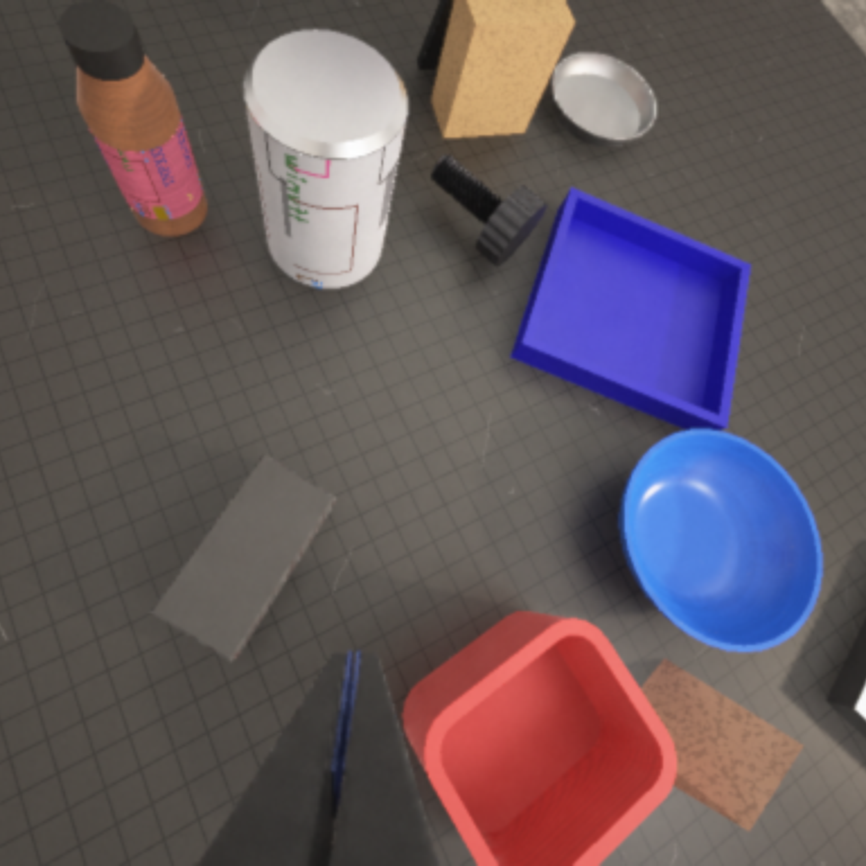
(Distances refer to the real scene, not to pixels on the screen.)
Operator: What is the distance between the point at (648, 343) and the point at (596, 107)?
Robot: 21 cm
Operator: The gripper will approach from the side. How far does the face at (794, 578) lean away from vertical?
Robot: 26 degrees
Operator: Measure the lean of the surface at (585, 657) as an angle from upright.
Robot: 0 degrees
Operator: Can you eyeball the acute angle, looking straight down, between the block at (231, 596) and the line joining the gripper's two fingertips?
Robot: 59 degrees
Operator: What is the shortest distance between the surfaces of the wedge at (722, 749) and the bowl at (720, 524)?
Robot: 2 cm
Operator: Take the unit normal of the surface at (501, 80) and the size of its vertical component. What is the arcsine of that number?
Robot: 0 degrees
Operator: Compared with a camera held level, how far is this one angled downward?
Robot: 69 degrees
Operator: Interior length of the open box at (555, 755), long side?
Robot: 9 cm
